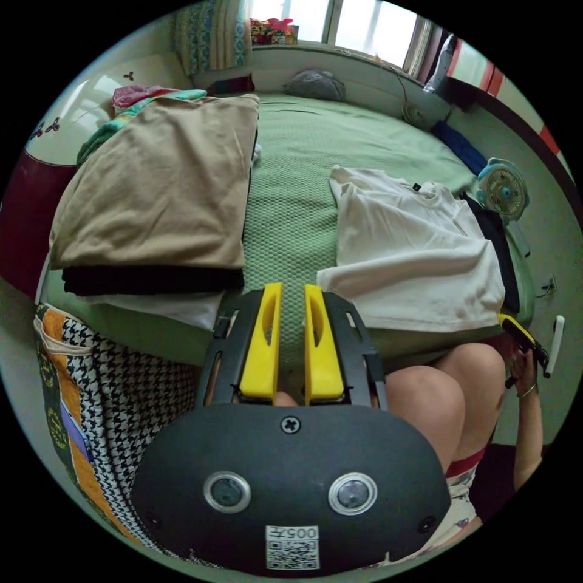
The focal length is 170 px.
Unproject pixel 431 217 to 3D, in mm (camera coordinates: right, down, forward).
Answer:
(362, -209, 337)

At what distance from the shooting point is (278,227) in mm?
292

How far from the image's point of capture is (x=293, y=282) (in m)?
0.274

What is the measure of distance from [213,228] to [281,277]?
128 mm

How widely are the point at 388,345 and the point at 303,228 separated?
27.0 centimetres

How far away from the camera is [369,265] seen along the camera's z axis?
272mm

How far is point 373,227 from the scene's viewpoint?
29.2 centimetres

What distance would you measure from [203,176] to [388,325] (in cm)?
38.2

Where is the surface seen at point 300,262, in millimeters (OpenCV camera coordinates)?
(9, -57, 282)

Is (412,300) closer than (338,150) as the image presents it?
Yes

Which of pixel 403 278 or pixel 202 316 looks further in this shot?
pixel 403 278

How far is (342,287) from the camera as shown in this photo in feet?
0.891

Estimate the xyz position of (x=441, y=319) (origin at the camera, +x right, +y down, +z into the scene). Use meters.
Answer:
(0.298, 0.046, 0.269)

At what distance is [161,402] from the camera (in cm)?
38.5

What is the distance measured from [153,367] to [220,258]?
1.485 feet

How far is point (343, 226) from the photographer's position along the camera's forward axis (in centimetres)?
28.7

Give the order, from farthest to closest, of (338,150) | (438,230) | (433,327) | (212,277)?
1. (338,150)
2. (438,230)
3. (433,327)
4. (212,277)

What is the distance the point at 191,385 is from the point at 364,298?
736mm

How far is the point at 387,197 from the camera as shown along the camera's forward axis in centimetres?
33.2

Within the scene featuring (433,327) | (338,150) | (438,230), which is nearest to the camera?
(433,327)

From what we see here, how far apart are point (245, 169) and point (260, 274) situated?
0.180m

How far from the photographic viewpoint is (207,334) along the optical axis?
247mm

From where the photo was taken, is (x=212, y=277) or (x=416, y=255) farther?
(x=416, y=255)
